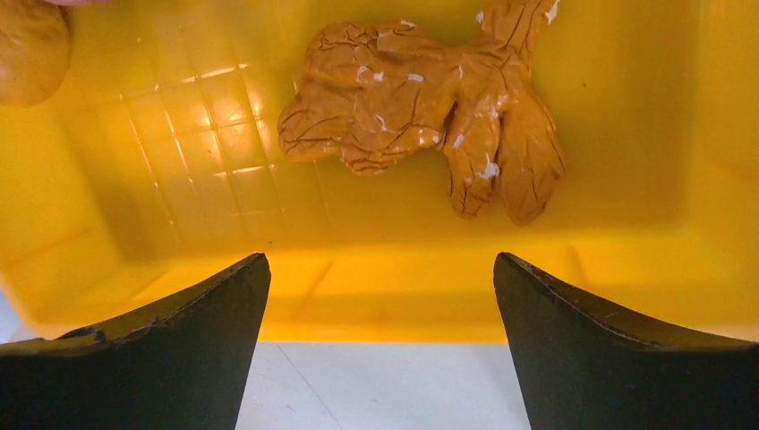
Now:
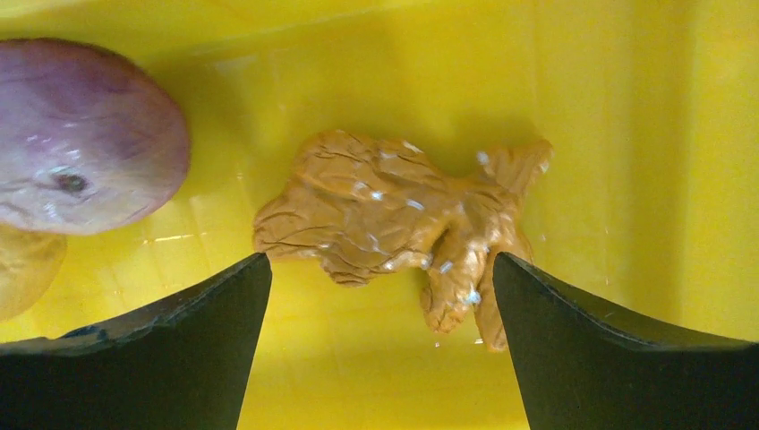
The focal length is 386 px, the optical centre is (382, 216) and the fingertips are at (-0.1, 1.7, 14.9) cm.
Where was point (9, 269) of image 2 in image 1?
[10, 38]
